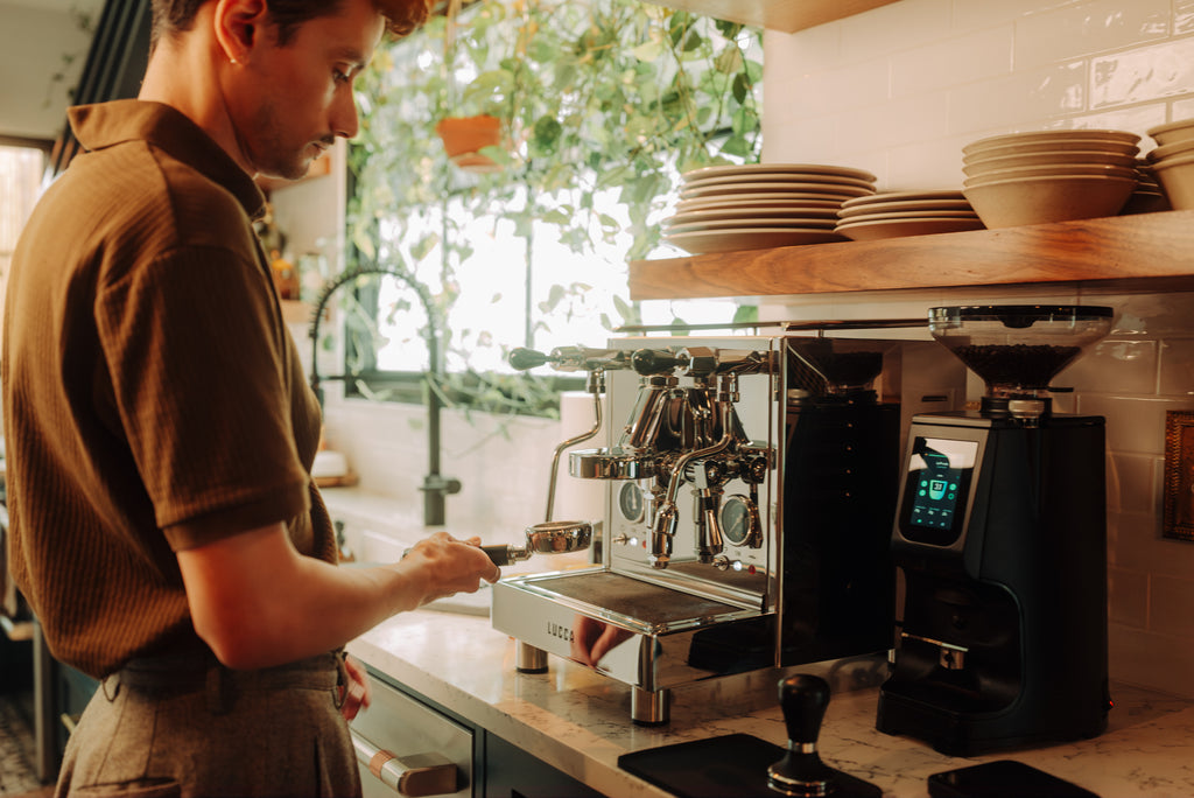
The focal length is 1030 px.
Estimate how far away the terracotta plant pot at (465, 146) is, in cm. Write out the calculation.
Edges: (436, 129), (501, 129)
Real size ≈ 15.4 cm
Size in pixels = 501 − 436 = 65 px
Depth = focal length × real size / size in pixels = 1030 × 15.4 / 65 = 244.0 cm
